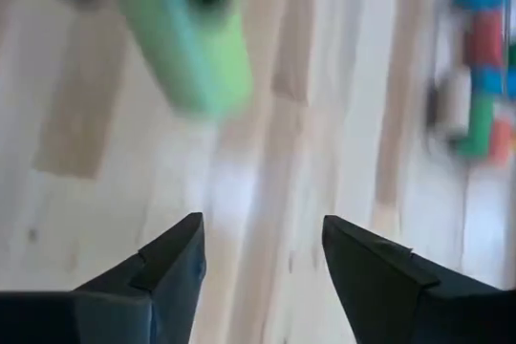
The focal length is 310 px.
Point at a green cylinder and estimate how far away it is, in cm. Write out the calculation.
Position in the image: (474, 144)
Edges: (470, 156), (483, 94)
Span in the image = √((483 - 470)² + (156 - 94)²) = 63 px
True span ≈ 7.2 cm
Distance = focal length × true span / span in the image = 310 × 7.2 / 63 = 35.4 cm
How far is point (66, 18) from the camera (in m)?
0.250
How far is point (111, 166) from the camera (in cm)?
25.1
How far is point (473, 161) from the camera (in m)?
0.365
